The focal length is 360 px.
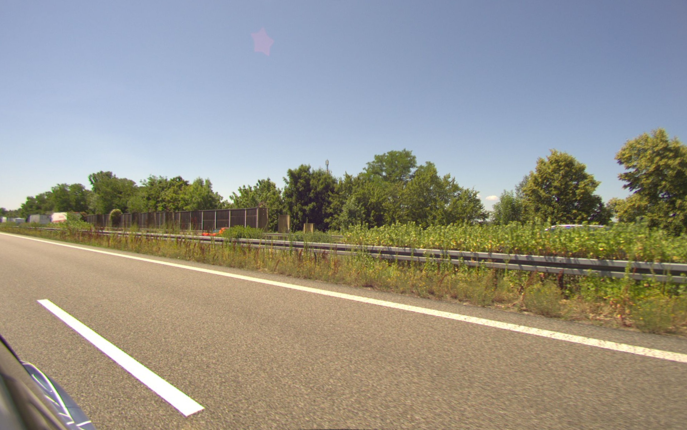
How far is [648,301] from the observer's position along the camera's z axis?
1905 millimetres

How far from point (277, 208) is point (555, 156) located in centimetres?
3165

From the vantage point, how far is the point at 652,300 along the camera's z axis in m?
1.91

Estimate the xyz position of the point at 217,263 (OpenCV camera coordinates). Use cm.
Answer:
(-416, 168, 1234)

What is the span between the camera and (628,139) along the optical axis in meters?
25.7

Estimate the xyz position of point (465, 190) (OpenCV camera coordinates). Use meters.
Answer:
(12.69, -2.26, 35.65)

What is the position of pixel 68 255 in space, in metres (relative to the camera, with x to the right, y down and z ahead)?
(-11.99, 1.79, 15.89)

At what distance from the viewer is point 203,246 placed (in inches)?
561

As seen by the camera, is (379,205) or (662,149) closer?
(662,149)

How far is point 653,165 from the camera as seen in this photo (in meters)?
24.0

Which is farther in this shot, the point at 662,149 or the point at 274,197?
the point at 274,197

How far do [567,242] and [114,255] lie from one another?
54.6 ft

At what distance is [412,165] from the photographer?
44.1 meters

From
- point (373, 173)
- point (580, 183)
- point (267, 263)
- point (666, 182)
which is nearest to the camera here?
point (267, 263)

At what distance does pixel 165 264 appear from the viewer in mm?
12104

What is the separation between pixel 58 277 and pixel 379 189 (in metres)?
32.1

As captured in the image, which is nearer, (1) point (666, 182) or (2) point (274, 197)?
(1) point (666, 182)

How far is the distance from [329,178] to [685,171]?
111 feet

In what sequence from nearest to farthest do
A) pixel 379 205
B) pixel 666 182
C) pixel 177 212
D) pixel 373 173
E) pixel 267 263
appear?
pixel 267 263, pixel 666 182, pixel 379 205, pixel 373 173, pixel 177 212

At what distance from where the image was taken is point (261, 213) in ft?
153

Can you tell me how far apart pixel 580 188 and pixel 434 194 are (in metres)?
13.4

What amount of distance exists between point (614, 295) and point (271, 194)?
2188 inches

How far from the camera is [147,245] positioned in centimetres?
1665
